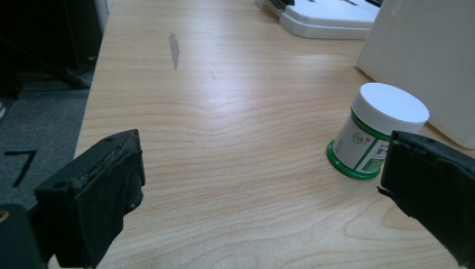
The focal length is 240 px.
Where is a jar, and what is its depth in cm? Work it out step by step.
Position in the image: (378, 131)
Edges: (352, 177), (401, 89)
Span in pixels = √((401 − 352)² + (177 − 89)²) = 101 px
Actual span ≈ 6.6 cm
Depth = focal length × actual span ÷ span in pixels = 240 × 6.6 ÷ 101 = 15.7 cm
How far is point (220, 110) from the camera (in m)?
0.200
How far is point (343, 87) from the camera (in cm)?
26.5
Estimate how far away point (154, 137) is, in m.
0.166
